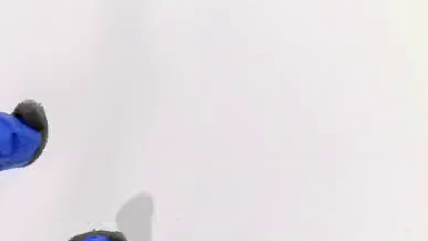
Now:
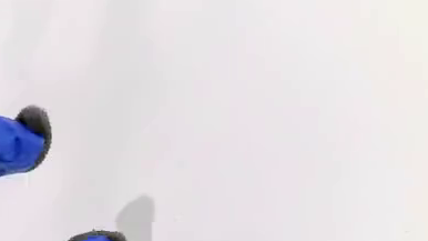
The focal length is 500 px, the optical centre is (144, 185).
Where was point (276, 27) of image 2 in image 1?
[273, 21]
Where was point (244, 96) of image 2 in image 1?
[241, 90]
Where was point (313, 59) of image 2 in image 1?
[309, 53]
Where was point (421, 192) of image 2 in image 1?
[418, 185]
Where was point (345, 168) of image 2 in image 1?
[341, 162]
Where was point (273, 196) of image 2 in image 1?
[269, 190]
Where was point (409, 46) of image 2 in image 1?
[406, 39]
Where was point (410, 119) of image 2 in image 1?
[407, 112]
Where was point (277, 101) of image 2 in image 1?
[274, 95]
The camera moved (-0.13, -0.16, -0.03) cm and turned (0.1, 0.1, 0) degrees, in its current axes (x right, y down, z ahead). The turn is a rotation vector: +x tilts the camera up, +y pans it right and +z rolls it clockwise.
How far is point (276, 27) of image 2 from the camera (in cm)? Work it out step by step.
Match in image 1: (273, 21)
Lens distortion: small
Corrected for the turn = (273, 21) rotated by (-0.1, -0.1, 0) degrees = (272, 22)
Parallax in y = 22 - 27 = -5 px, too small to triangulate
Depth by eye ~ 16.2 cm
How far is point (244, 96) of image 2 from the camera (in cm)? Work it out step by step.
Match in image 1: (241, 90)
Lens distortion: small
Corrected for the turn = (241, 90) rotated by (-0.1, -0.1, 0) degrees = (240, 91)
Parallax in y = 91 - 96 = -5 px, too small to triangulate
Depth by eye ~ 16.6 cm
